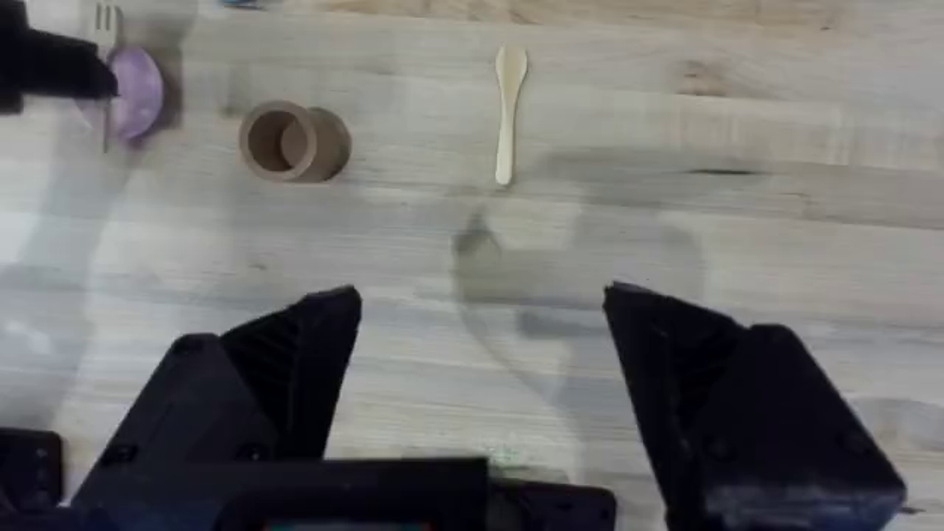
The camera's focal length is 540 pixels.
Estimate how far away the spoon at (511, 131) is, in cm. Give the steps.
Physical size ≈ 10.6 cm
Endpoints: (511, 47), (511, 183)
Size in the image = 183 - 47 = 136 px
Distance = focal length × physical size / size in the image = 540 × 10.6 / 136 = 42.1 cm
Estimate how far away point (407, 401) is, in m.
0.47
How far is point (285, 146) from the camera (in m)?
0.44
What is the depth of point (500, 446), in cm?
46.8
